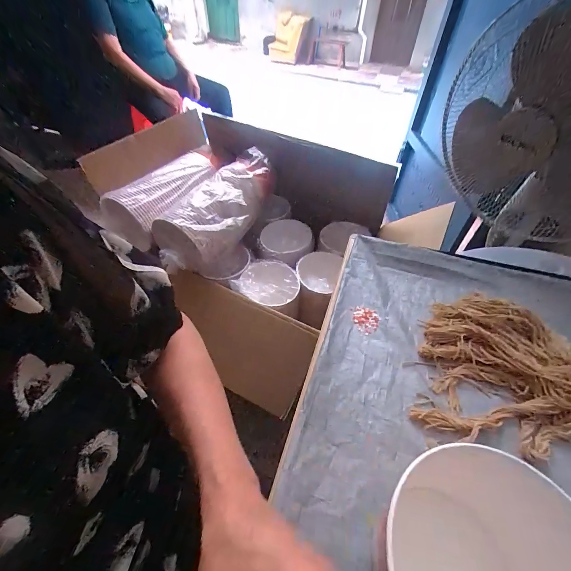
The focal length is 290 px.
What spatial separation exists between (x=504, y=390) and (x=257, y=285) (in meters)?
0.573

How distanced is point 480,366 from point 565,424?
10.7cm

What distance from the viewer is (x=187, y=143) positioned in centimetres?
100.1

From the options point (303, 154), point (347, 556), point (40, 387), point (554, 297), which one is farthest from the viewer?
point (303, 154)

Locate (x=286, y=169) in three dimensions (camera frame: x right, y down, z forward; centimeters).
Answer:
(0.5, -40.5, 102.7)

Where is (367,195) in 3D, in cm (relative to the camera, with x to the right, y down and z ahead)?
(28.5, -31.2, 102.1)

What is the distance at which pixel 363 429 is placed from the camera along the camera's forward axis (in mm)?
390

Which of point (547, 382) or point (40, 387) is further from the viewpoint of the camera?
point (547, 382)

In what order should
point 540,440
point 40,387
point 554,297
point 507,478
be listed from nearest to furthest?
point 40,387 → point 507,478 → point 540,440 → point 554,297

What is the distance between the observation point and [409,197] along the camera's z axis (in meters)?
1.649

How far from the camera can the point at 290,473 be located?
1.163ft

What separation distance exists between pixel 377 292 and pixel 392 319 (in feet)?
0.194

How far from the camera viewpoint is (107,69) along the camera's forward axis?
1.187 meters

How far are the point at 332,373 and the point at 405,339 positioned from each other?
0.139m

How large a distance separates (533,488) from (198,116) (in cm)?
112.1

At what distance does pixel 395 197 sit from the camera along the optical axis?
178.4cm

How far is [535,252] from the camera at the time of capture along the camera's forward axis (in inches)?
25.15

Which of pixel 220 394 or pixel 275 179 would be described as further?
pixel 275 179

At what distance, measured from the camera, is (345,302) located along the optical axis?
0.519m

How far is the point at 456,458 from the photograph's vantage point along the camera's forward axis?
0.305 m

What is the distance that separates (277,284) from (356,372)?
421 mm

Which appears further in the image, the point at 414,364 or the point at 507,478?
the point at 414,364

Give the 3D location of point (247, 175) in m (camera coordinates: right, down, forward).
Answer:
(-0.107, -0.311, 0.832)
